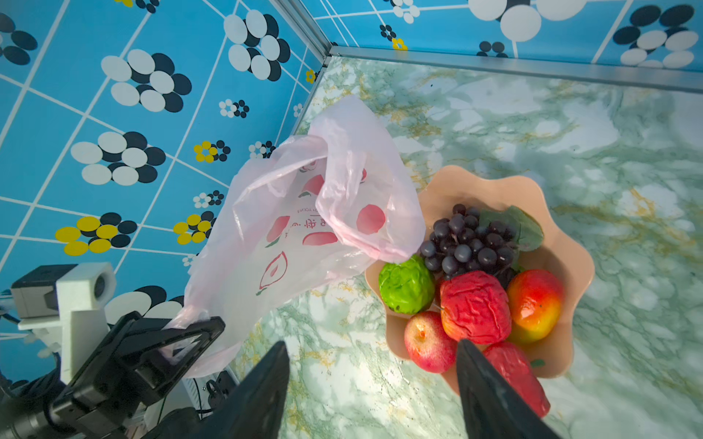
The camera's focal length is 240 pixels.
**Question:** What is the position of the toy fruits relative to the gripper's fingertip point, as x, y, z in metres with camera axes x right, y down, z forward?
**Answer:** 0.099, 0.027, 0.138

